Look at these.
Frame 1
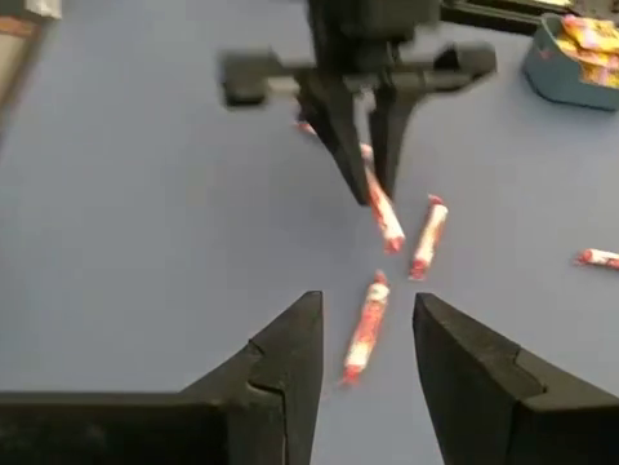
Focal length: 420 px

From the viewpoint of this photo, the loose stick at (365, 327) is 281 mm away.
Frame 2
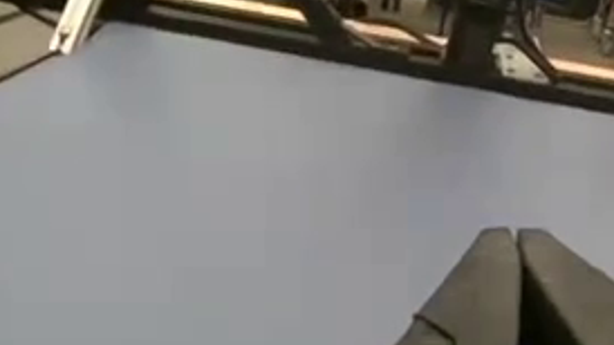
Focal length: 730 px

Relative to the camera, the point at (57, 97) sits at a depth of 593 mm.
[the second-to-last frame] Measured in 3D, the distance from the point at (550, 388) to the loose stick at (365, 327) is 226 mm.
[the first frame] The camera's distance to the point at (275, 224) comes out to 326 mm.
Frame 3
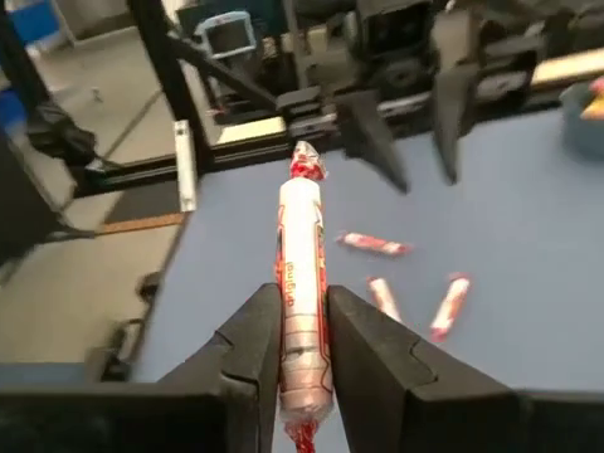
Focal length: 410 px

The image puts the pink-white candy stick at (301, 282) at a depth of 104 mm.
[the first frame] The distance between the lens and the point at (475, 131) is 440 mm.
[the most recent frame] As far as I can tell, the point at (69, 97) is 4158 mm from the camera.
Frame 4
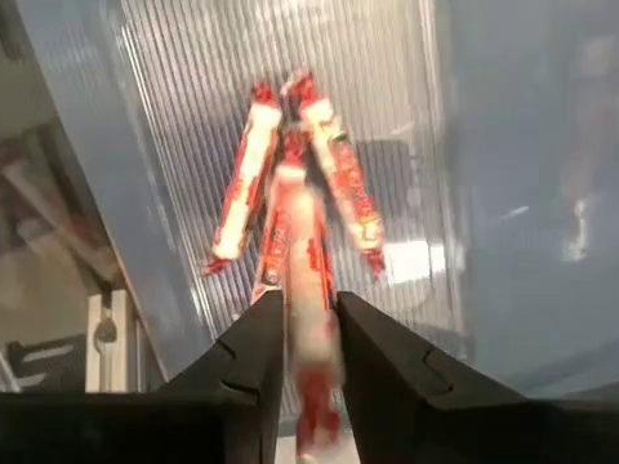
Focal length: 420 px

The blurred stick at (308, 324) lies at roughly 93 mm from the camera.
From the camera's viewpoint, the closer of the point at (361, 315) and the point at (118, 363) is the point at (361, 315).
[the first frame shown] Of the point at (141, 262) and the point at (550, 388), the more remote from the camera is the point at (141, 262).
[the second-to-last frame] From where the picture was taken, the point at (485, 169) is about 563 mm away.
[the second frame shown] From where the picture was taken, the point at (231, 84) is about 660 mm away.
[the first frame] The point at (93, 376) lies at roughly 245 mm from the camera.
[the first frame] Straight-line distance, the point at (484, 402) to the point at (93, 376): 240 mm.
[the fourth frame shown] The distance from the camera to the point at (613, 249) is 195 mm.
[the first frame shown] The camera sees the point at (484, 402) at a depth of 66 mm.
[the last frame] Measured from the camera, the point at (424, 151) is 175 mm away.
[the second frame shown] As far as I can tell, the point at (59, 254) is 409 mm from the camera.
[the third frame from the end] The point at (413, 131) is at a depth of 609 mm.
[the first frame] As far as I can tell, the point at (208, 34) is 445 mm from the camera.
